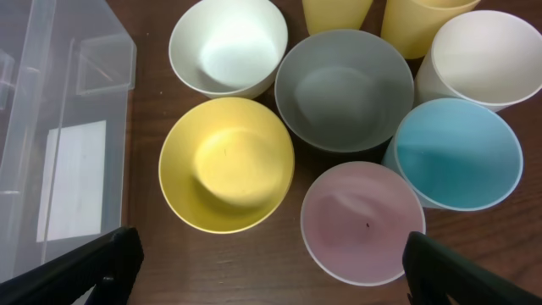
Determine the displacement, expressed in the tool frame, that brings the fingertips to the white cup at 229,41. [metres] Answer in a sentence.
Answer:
In the gripper frame, the offset from the fingertips to the white cup at 229,41 is 0.047 m left, 0.055 m up and 0.268 m forward.
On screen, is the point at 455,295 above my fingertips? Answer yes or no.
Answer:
No.
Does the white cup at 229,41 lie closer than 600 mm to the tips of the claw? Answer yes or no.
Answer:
Yes.
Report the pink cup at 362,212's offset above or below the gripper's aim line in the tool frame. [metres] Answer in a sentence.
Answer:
The TCP, moving up or down in the gripper frame to center on the pink cup at 362,212, needs to go 0.082 m down.
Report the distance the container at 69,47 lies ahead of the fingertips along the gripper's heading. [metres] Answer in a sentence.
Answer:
Moving straight along its axis, the tool tip reaches the level of the container at 69,47 after 0.276 m.
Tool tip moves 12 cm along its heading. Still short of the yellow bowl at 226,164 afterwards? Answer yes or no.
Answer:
Yes.
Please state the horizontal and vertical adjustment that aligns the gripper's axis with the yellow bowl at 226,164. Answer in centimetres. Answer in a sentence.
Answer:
To center the yellow bowl at 226,164 on the tool axis, the gripper moves 4.4 cm left and 5.7 cm down.
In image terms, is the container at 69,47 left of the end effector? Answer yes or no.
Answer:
Yes.
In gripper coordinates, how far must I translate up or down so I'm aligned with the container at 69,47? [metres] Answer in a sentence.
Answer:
The up/down offset of the container at 69,47 from the tool axis, in the end effector's frame, is 0.049 m up.
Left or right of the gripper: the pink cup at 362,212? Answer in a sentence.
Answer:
Aligning the TCP with the pink cup at 362,212 requires a shift to the right.
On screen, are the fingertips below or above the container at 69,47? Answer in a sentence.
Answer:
In the photo, the fingertips are below the container at 69,47.
